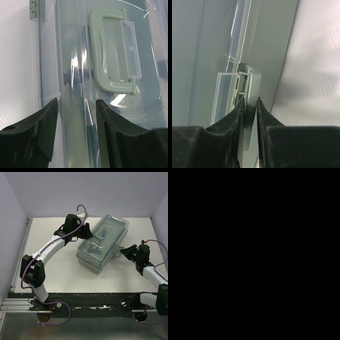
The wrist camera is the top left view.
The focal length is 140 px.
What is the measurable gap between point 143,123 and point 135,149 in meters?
0.152

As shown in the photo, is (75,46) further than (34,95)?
No

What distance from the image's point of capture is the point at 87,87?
0.515 feet

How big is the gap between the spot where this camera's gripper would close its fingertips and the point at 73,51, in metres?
0.059

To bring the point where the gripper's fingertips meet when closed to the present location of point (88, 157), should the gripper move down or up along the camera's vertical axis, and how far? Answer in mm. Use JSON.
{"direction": "down", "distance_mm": 59}

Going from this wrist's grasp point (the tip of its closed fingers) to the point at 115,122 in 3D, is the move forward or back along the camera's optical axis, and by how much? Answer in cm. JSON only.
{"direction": "back", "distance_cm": 6.5}

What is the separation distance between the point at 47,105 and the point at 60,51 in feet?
0.215

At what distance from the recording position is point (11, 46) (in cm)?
32.5

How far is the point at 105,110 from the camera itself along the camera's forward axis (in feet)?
0.350

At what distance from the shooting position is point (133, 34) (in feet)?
0.621

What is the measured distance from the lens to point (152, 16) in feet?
0.722

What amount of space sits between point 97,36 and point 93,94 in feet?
0.234

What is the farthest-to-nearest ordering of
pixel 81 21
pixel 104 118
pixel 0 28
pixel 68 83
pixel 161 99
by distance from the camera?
pixel 0 28, pixel 161 99, pixel 81 21, pixel 68 83, pixel 104 118

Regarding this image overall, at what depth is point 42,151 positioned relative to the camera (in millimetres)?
88

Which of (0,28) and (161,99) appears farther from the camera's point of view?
(0,28)

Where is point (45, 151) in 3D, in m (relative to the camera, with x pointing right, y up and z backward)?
(-0.027, -0.047, -0.094)

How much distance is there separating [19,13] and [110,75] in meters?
0.313

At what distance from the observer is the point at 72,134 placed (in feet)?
0.469

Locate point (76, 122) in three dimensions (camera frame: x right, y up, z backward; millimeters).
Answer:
(-8, -41, -145)

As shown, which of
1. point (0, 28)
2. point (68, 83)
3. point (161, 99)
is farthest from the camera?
point (0, 28)

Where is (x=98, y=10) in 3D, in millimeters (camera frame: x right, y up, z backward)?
(19, 95, -176)

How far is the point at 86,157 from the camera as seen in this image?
0.476ft

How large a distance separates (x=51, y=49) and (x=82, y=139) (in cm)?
11.2

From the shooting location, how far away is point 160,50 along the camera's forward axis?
216mm

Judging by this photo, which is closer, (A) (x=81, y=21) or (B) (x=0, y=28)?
(A) (x=81, y=21)

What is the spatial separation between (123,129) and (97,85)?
0.096m

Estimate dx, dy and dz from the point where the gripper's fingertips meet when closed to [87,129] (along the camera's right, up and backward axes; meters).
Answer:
(0.011, -0.029, 0.000)
